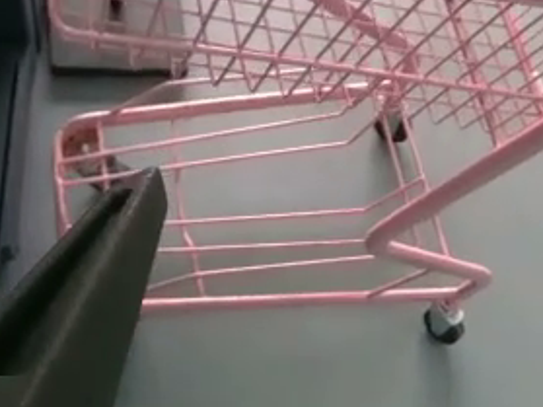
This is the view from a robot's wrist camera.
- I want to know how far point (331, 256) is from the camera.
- 104 centimeters
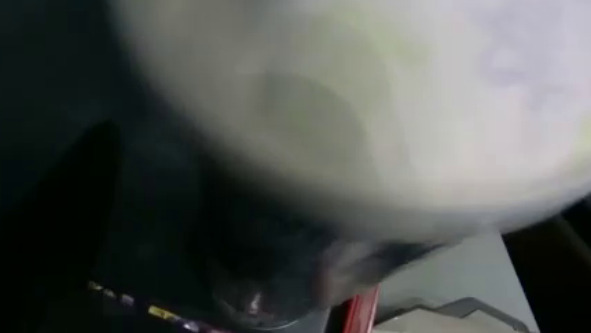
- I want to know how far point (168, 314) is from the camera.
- 23 centimeters
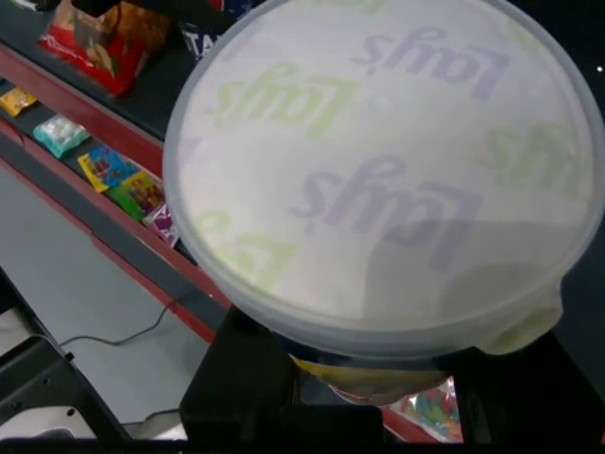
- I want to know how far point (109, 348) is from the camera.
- 128 centimeters
